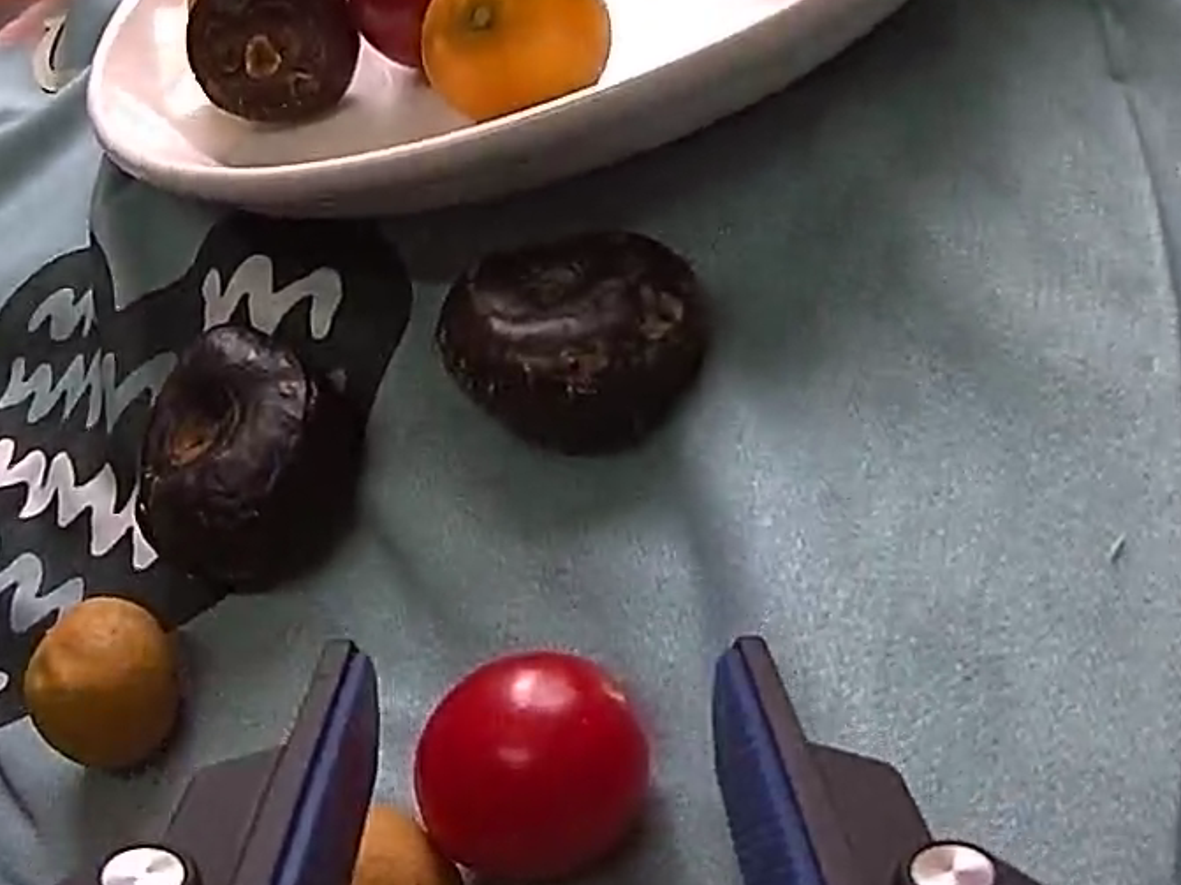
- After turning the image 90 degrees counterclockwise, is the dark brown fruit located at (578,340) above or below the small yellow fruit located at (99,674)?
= above
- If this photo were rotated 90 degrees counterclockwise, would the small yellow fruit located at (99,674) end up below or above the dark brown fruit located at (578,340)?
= below
